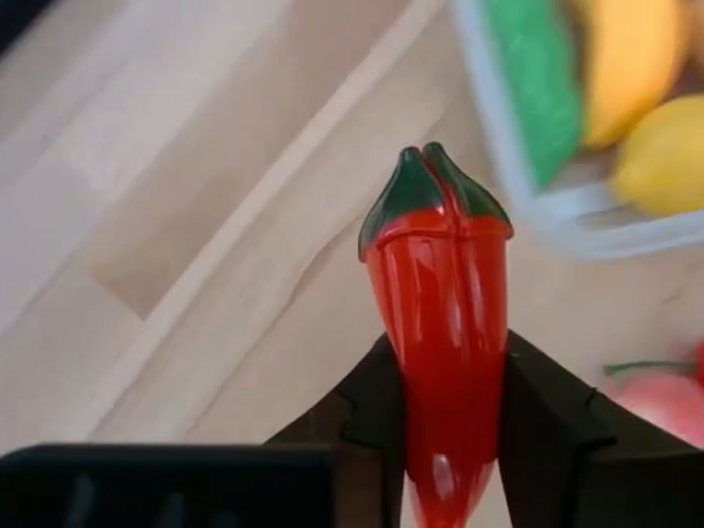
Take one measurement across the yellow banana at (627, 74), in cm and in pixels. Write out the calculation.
Actual size ≈ 3.2 cm
Edge pixels: (585, 74), (678, 74)
Size in pixels = 678 - 585 = 93 px
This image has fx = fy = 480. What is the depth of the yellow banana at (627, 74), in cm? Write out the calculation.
Distance = focal length · actual size / size in pixels = 480 · 3.2 / 93 = 16.5 cm
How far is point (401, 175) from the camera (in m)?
0.092
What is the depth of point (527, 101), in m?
0.177
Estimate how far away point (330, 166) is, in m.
0.205
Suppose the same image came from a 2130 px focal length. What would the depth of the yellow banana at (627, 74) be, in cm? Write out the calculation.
Distance = focal length · actual size / size in pixels = 2130 · 3.2 / 93 = 73.3 cm
